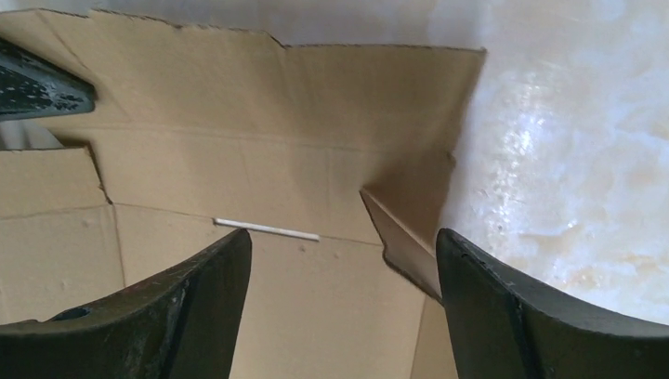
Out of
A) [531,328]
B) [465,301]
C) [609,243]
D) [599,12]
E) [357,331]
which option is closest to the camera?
[531,328]

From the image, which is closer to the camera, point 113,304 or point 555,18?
point 113,304

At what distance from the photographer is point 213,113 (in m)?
0.17

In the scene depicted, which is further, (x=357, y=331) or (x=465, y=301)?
(x=357, y=331)

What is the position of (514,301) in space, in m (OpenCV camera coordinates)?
(0.037, 0.023, 0.082)

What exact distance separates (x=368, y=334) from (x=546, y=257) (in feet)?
0.34

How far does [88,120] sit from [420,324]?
0.19m

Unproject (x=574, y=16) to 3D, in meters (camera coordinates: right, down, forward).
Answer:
(0.096, -0.069, 0.153)

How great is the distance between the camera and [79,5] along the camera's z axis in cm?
19.9

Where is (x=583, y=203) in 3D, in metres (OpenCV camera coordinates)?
(0.114, 0.007, 0.177)

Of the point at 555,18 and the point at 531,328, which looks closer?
the point at 531,328

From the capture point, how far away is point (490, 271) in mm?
99

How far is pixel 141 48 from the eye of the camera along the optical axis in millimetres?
134

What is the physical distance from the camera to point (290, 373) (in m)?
0.25

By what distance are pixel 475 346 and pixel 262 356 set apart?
18.0 centimetres

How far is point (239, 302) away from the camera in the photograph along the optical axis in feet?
0.43

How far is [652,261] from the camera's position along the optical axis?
178mm

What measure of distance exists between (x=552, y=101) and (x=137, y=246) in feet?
0.77

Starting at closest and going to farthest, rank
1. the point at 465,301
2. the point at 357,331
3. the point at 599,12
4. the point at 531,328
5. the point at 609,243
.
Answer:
the point at 531,328 < the point at 465,301 < the point at 599,12 < the point at 609,243 < the point at 357,331

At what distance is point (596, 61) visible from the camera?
157mm

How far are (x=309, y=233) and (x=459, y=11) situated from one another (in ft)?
0.42

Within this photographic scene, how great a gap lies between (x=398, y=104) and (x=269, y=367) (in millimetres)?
186

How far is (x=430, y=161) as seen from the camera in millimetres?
184
